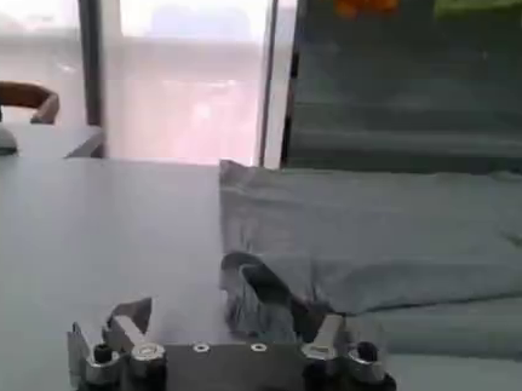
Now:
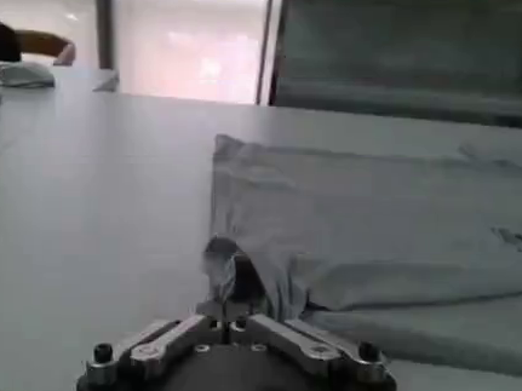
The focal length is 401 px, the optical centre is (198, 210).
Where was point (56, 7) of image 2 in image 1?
[41, 58]
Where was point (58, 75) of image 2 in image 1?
[20, 139]
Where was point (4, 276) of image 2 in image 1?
out of view
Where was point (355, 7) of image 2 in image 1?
[366, 48]
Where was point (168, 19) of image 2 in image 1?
[162, 67]
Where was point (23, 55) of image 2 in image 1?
[3, 108]
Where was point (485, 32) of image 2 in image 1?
[509, 69]
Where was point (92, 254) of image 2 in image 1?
out of view
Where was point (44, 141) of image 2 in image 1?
out of view
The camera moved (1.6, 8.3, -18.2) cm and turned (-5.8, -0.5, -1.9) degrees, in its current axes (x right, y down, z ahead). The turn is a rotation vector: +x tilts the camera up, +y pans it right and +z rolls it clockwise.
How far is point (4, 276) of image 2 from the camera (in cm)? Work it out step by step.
In image 1: out of view, so can't triangulate
Estimated depth ≈ 26.7 cm
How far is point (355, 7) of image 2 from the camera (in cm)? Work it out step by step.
In image 1: (366, 48)
Lens distortion: small
Corrected for the turn = (366, 48) rotated by (5.8, 0.5, 1.9) degrees = (384, 4)
Parallax in x = 384 - 355 = 29 px
Pixels from centre = 384 - 198 = 186 px
Depth = (focal length · move right - pixels from centre · move ahead) / parallax = (401 · 1.6 - 186 · (-18.2)) / 29 = (641.6 - (-3385.2)) / 29 = 4026.8 / 29 = 138.9 cm
